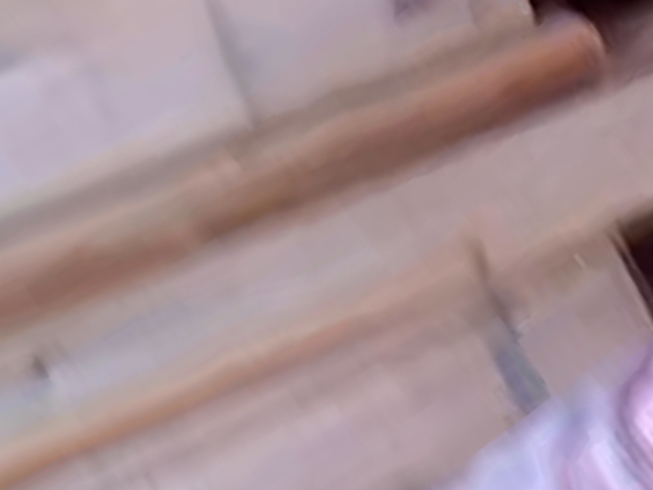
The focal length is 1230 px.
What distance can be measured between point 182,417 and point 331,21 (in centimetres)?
22.8

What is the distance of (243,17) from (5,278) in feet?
0.612

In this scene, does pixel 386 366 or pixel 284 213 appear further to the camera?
pixel 284 213

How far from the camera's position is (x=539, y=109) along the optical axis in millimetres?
620

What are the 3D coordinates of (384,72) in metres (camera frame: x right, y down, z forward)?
(0.031, -0.092, 0.658)

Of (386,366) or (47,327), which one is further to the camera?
(47,327)

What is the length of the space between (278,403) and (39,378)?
0.431ft

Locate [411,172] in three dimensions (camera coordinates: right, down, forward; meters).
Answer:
(0.043, -0.036, 0.619)

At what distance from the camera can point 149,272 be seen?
650 mm

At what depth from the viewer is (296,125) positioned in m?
0.660

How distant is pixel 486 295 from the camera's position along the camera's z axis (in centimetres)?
52.9

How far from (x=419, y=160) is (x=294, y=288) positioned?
0.094 metres

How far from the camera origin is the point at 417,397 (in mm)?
517

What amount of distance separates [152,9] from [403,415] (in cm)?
25.1

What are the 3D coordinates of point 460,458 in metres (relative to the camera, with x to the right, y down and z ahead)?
(0.056, 0.089, 0.507)

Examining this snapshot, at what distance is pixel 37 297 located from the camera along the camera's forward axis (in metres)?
0.655

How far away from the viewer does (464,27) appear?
25.75 inches

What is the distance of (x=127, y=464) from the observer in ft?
1.742

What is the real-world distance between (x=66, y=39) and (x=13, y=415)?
190mm

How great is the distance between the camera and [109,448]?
54.3cm
